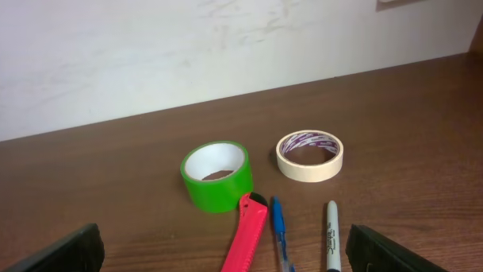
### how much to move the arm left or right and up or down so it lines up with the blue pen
2.2 inches to the right, 5.6 inches down

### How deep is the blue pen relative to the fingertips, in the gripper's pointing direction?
4.0 inches

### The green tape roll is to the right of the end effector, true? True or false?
false

